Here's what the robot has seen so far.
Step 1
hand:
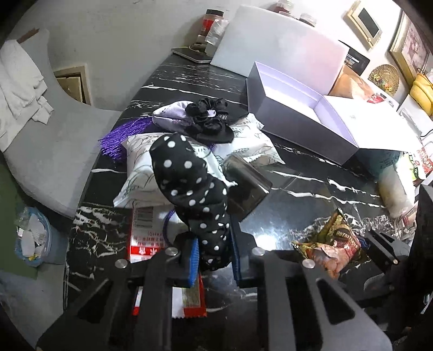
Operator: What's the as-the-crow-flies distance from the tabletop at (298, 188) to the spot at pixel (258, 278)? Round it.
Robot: 18 cm
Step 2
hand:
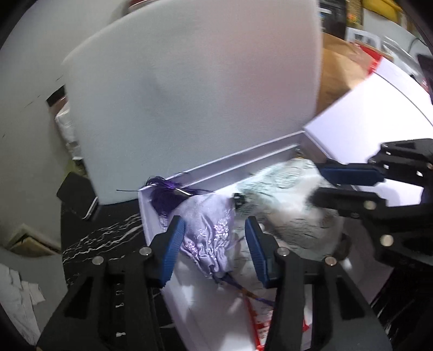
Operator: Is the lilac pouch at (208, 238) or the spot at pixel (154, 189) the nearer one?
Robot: the lilac pouch at (208, 238)
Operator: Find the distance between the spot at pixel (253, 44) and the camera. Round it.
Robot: 10 cm
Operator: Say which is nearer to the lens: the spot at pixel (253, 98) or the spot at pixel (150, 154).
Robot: the spot at pixel (253, 98)
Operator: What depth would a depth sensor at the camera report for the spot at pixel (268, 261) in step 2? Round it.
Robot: 7 cm
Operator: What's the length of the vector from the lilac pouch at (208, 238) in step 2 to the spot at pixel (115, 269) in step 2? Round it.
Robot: 8 cm
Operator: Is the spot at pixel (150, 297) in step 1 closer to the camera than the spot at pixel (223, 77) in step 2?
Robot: yes
